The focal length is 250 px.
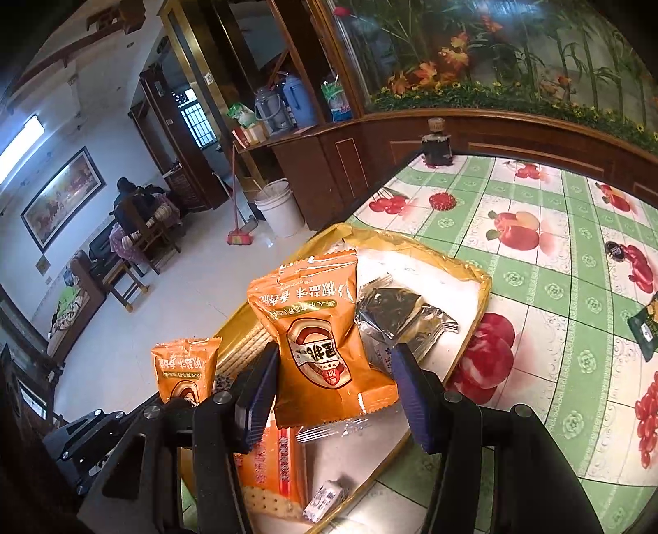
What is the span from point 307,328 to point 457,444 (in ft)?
0.265

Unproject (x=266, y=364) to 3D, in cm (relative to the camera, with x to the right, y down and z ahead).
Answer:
(-2.9, 3.4, 9.8)

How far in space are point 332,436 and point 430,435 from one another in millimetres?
132

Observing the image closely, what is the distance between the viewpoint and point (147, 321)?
5.999 ft

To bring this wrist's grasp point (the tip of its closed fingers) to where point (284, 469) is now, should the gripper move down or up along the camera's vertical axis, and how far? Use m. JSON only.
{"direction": "down", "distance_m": 0.089}

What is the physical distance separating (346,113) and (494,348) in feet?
4.466

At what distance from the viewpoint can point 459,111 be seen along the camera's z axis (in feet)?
2.591

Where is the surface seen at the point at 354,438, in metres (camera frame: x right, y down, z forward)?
(0.014, 0.116, 0.163)

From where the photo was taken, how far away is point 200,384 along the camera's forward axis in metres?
0.134

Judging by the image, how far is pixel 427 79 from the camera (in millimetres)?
797

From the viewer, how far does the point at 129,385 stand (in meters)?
1.338

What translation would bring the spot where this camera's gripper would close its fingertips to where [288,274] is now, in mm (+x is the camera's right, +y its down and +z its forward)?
(-26, -41, 2)

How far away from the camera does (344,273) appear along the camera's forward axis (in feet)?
0.401

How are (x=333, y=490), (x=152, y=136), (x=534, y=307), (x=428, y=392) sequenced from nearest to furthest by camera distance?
(x=428, y=392) < (x=333, y=490) < (x=534, y=307) < (x=152, y=136)

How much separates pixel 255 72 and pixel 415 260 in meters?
2.158

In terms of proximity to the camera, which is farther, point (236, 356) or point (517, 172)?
point (517, 172)

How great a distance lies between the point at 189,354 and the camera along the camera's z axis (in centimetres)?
14.0

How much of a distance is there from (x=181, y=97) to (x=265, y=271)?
15.227ft

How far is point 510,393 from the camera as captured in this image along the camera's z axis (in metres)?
0.145

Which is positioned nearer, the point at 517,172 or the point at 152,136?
the point at 517,172

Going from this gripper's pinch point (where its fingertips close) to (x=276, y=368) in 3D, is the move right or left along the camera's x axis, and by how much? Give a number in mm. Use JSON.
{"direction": "left", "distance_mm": 27}

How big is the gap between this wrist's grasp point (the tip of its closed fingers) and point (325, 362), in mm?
20

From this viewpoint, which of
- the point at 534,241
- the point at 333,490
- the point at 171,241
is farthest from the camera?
the point at 171,241

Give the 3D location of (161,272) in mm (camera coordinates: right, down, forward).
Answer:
(-2030, -117, 2440)

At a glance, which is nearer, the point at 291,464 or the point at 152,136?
the point at 291,464

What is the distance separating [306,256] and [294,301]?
0.508ft

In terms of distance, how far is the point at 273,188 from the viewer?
180.6cm
